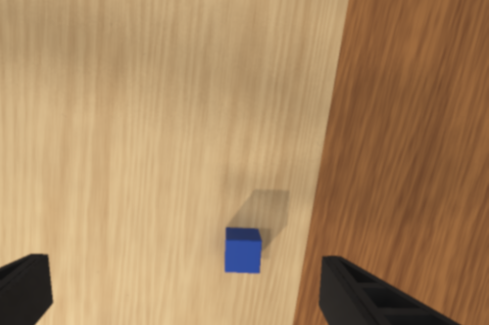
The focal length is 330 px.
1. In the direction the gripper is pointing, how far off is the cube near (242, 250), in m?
0.114
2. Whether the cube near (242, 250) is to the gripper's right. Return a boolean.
True
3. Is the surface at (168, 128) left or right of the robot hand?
left
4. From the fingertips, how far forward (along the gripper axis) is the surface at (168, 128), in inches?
5.5
